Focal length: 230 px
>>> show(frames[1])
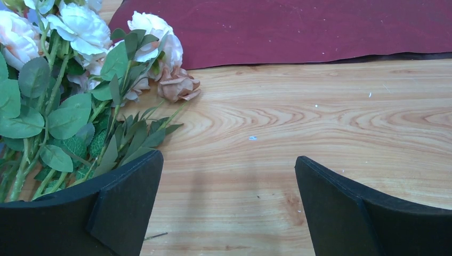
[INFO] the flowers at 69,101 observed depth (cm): 23
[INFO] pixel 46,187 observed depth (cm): 21
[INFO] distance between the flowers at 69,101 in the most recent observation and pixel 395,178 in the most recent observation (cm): 33
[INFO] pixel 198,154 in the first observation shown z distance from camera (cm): 24
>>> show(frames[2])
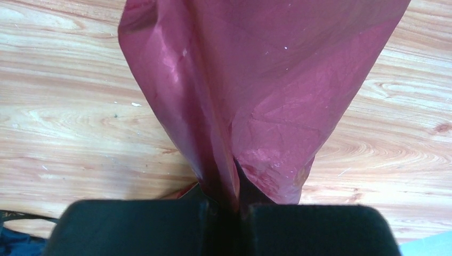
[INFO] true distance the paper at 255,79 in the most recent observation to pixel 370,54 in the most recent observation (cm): 7
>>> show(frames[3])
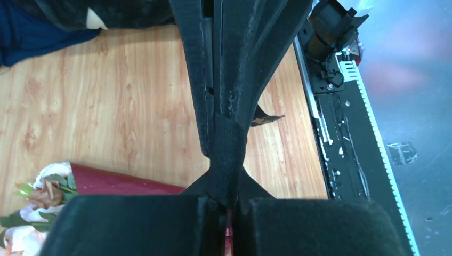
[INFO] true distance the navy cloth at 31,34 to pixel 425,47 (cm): 87
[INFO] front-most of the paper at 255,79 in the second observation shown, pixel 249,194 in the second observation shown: pixel 249,194 in the second observation shown
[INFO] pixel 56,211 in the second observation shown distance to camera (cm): 39
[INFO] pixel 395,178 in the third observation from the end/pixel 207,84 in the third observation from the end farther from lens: pixel 207,84 in the third observation from the end
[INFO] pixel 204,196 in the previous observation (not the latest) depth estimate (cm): 8
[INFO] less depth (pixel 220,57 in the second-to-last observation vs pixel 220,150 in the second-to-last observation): pixel 220,150 in the second-to-last observation
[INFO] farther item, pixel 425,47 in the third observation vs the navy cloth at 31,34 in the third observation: pixel 425,47 in the third observation
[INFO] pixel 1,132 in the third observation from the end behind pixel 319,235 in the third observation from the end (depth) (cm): 8
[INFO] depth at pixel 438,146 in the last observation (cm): 47
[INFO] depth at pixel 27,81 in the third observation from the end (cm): 20
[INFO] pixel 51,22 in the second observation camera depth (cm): 13
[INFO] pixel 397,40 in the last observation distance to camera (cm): 55
